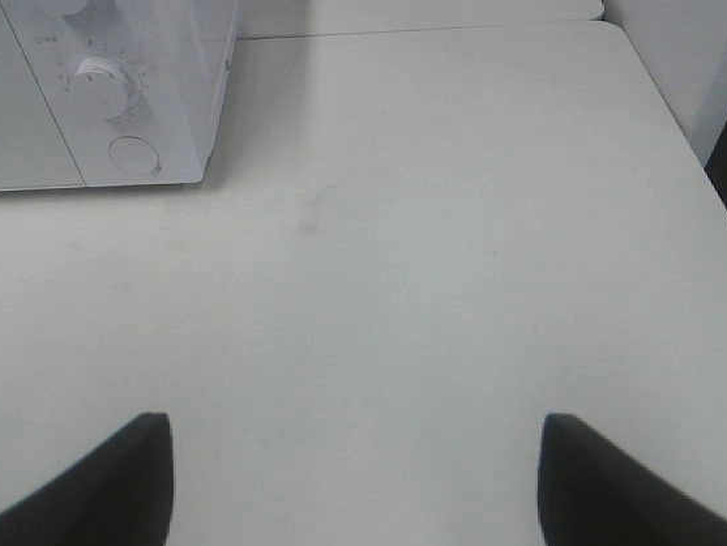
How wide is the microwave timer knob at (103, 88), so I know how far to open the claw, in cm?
Something like 4 cm.

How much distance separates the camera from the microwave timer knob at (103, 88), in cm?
I'd estimate 43 cm.

